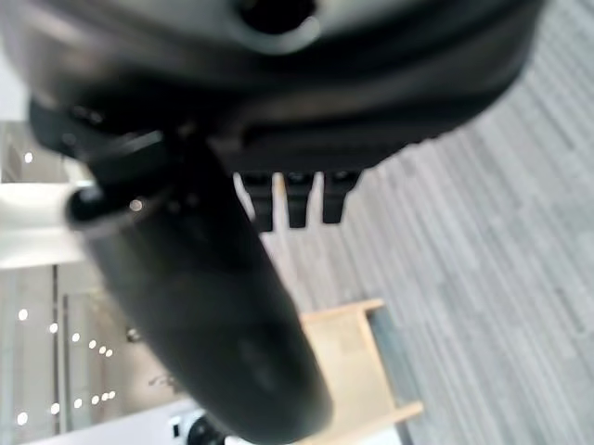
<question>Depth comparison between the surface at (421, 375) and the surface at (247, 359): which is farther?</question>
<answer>the surface at (421, 375)</answer>
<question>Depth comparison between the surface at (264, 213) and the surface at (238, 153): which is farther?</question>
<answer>the surface at (264, 213)</answer>
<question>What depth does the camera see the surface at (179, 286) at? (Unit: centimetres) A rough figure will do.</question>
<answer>6 centimetres</answer>
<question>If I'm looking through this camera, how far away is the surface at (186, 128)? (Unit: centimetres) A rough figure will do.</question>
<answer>6 centimetres</answer>
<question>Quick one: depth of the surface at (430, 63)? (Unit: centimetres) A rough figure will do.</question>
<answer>5 centimetres</answer>
